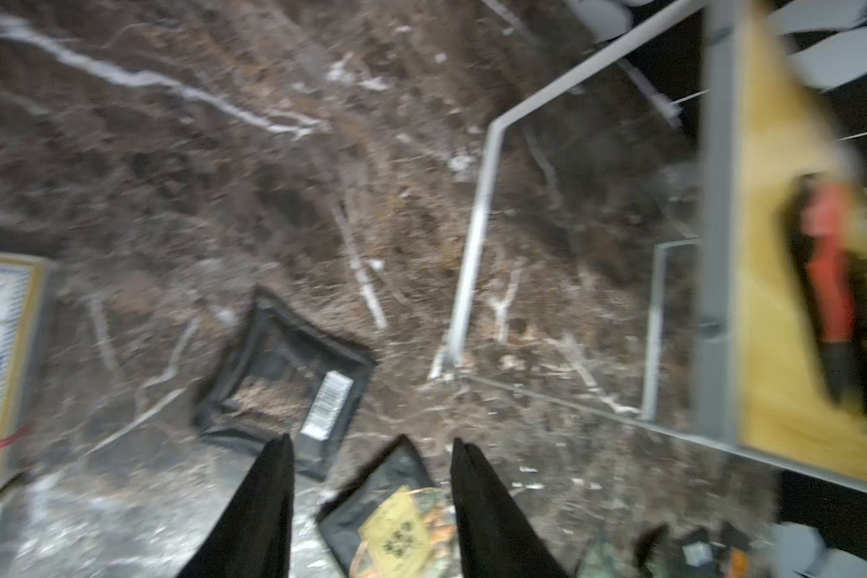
distance camera the yellow-labelled tea bag near column 394, row 527
A. 22 centimeters
B. 15 centimeters
A.
How far to the side of the end effector does the black barcoded tea bag near column 289, row 381 lie?
A. 6 centimeters right
B. 6 centimeters left
B.
Distance the end effector must still advance to come level with the black barcoded tea bag near column 289, row 381?
A. 9 centimeters
B. 3 centimeters
C. 5 centimeters
A.
how far should the hand go to the side and up or down to be in front of the yellow-labelled tea bag near column 394, row 527
A. 0 centimeters right / 15 centimeters up
B. 0 centimeters right / 15 centimeters down
B.
